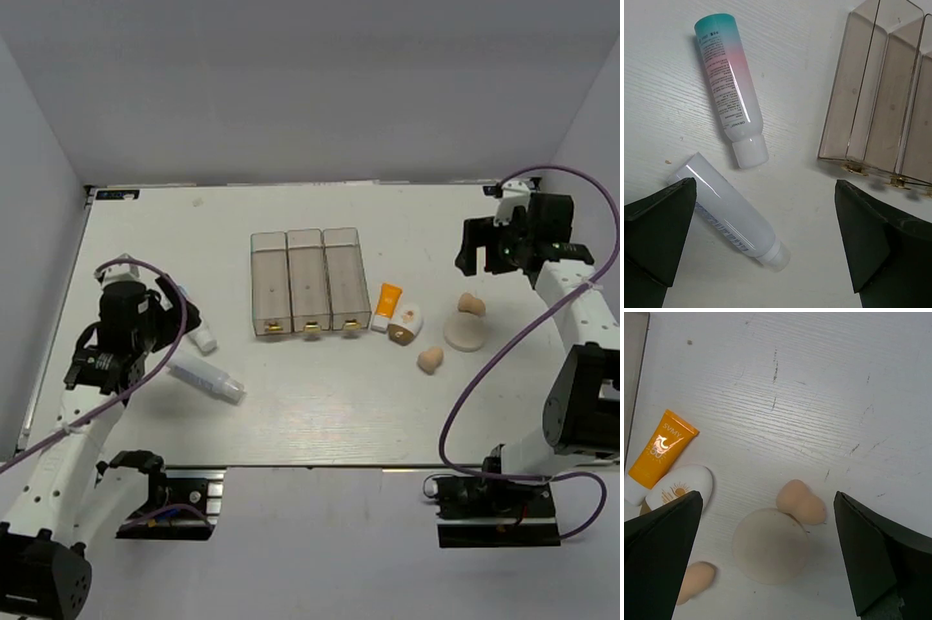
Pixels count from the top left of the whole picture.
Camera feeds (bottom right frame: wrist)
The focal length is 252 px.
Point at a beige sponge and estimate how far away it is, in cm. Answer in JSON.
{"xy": [802, 503], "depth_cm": 26.0}
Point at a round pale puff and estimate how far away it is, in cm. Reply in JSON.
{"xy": [769, 545], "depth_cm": 29.7}
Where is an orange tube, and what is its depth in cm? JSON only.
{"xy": [659, 456], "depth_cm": 29.0}
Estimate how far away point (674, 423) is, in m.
0.293
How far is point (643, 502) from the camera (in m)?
0.293
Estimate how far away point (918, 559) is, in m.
0.063
